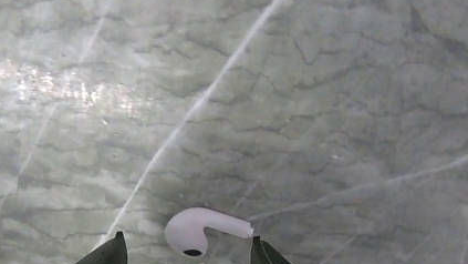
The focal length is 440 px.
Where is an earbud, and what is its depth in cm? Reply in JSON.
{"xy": [185, 234], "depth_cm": 16.9}
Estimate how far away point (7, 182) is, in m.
0.168
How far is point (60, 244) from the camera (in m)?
0.178
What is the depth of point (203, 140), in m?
0.151
